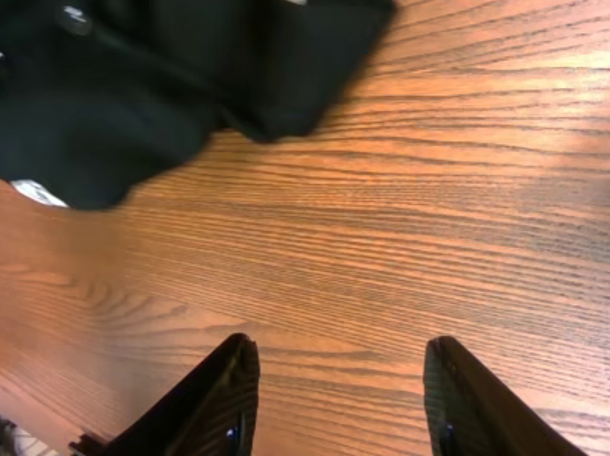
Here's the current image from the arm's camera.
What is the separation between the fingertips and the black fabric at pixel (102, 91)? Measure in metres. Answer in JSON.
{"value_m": 0.203}
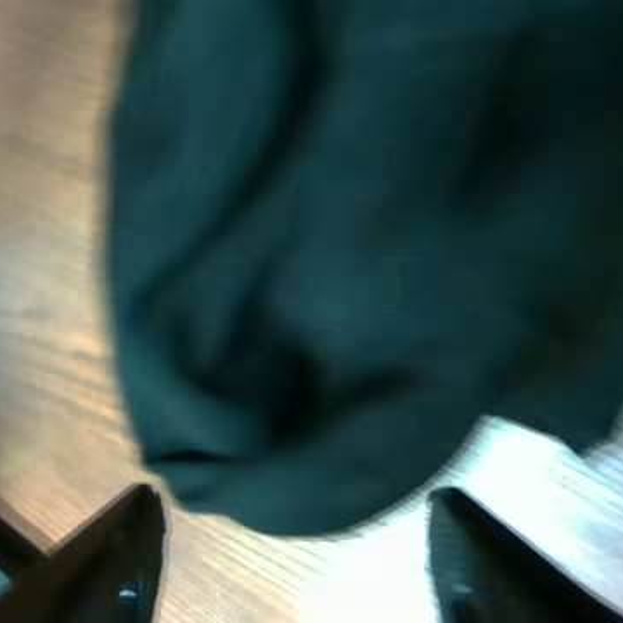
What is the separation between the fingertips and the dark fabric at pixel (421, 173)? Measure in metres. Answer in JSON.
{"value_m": 0.100}
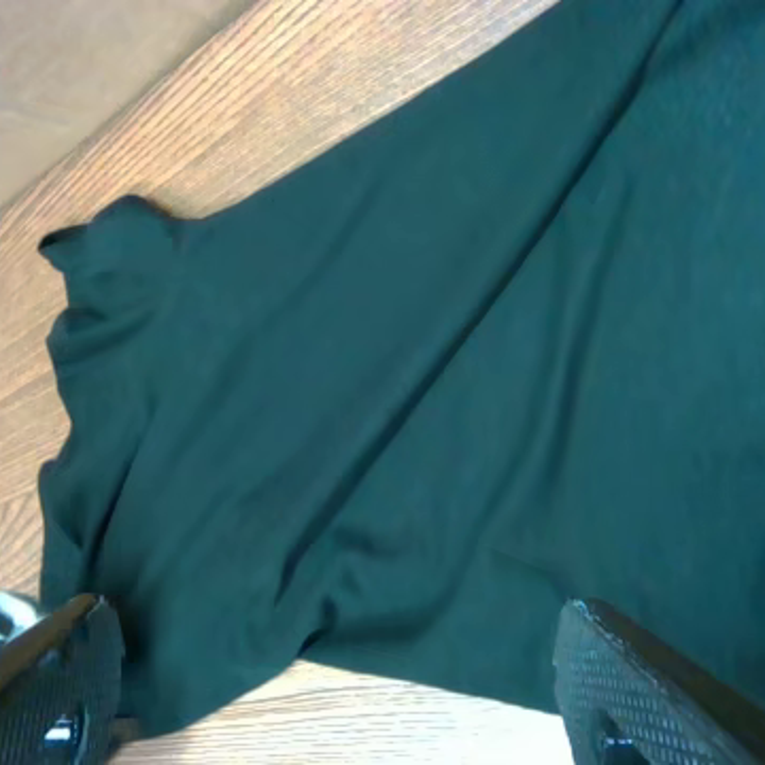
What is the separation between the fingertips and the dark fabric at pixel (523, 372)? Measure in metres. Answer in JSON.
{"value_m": 0.289}
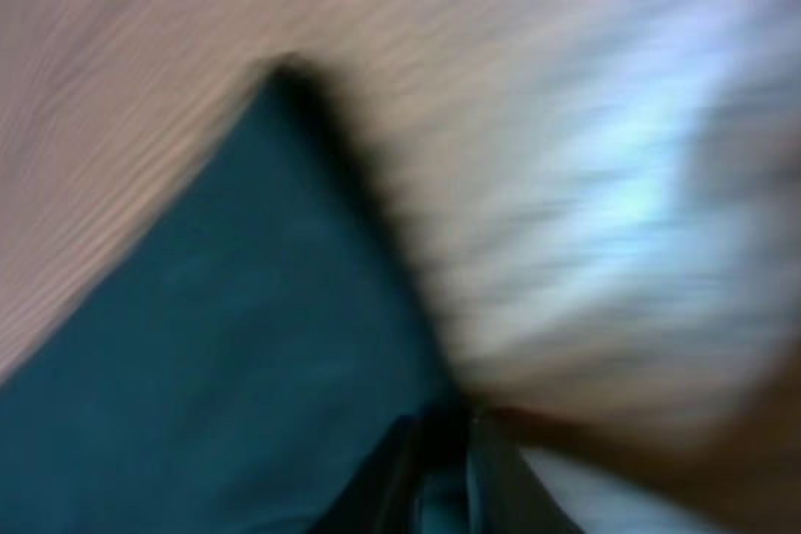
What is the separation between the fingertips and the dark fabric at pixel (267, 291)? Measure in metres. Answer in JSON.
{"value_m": 0.066}
